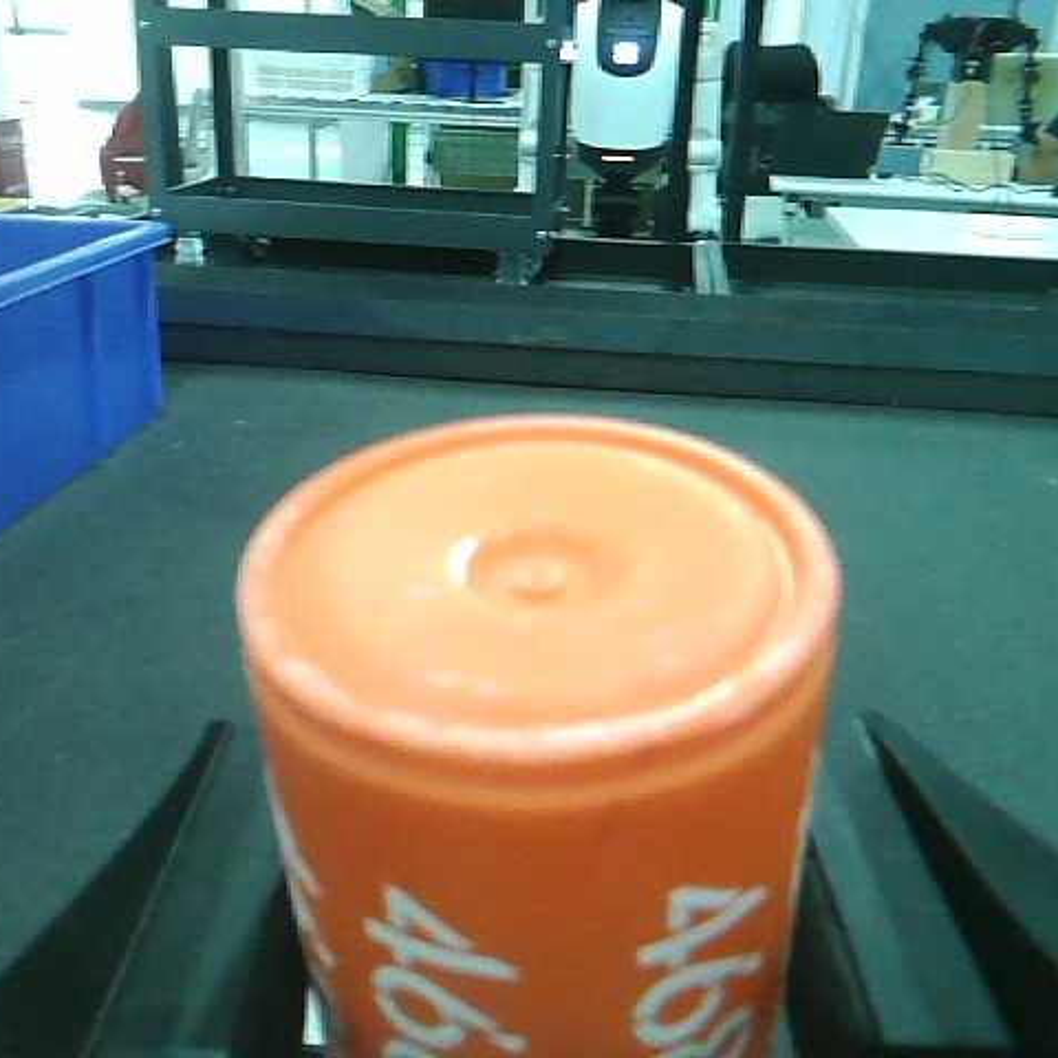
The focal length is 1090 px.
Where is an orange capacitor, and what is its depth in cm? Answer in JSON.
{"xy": [534, 730], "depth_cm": 7.2}
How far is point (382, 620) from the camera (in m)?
0.080
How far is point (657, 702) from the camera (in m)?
0.074
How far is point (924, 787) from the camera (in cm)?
9.3
